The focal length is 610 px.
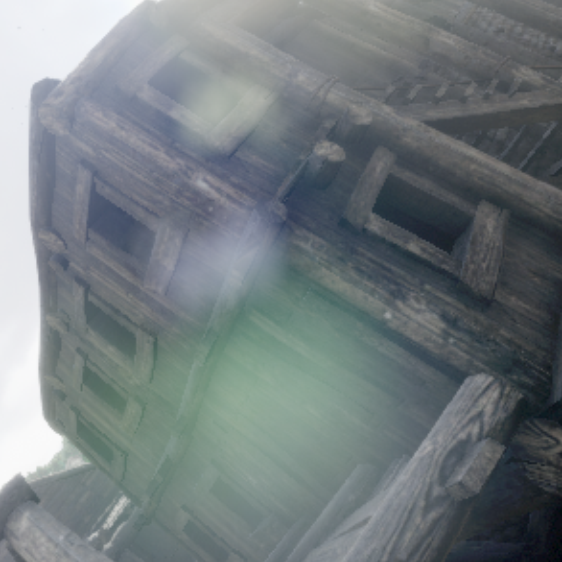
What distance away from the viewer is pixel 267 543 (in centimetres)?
1033

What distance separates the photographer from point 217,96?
7.07 meters

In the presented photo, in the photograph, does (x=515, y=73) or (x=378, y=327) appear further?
(x=515, y=73)

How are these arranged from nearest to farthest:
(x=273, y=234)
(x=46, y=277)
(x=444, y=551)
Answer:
(x=444, y=551) < (x=273, y=234) < (x=46, y=277)

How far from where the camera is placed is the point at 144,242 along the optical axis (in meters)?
7.30

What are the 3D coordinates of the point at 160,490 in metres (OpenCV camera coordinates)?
(-2.21, 3.61, 11.56)

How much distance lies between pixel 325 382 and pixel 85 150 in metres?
3.55

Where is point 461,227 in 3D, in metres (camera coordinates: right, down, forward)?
(1.89, -0.62, 6.76)

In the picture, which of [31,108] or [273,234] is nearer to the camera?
[273,234]

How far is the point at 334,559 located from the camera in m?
5.13

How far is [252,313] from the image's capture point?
6.60 m

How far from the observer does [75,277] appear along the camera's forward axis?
832cm

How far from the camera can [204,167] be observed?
611 centimetres

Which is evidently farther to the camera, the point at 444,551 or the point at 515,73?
the point at 515,73

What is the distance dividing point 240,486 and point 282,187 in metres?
5.38

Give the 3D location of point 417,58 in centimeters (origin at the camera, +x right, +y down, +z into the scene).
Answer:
(272, -451, 1206)

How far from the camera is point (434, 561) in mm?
4035

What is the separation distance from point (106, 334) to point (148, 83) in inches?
160

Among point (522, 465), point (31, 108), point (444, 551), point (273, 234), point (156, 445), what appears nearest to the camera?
point (444, 551)

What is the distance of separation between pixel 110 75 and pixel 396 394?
178 inches

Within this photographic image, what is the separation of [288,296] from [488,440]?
7.87 feet

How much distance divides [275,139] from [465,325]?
272cm

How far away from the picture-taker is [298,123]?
22.8 ft
